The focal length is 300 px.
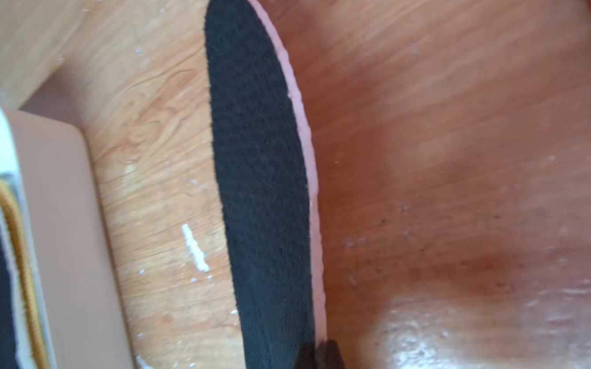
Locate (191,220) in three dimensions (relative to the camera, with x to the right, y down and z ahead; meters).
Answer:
(-0.057, 0.019, 0.172)

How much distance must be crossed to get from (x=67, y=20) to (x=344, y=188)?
0.784 feet

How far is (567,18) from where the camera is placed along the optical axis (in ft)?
0.279

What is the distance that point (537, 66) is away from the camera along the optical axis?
0.292ft

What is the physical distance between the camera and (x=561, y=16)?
8.6 centimetres

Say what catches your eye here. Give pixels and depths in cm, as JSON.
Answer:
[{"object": "shallow white plastic storage box", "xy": [52, 251], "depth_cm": 18.2}, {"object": "thin black foam insole", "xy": [261, 158], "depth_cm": 11.5}]

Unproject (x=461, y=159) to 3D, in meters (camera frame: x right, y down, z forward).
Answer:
(0.059, -0.008, 0.101)

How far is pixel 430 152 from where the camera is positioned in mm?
106

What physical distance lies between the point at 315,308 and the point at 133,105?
168 mm

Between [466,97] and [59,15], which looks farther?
[59,15]

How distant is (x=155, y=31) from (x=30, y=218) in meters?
0.120

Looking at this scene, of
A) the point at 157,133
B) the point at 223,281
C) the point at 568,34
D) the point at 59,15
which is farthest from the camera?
the point at 59,15

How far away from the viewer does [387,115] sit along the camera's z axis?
11.4cm

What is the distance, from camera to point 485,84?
9.7cm

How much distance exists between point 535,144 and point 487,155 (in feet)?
0.045

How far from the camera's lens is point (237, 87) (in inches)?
4.92

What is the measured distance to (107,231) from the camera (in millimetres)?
213

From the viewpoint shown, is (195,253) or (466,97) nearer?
(466,97)
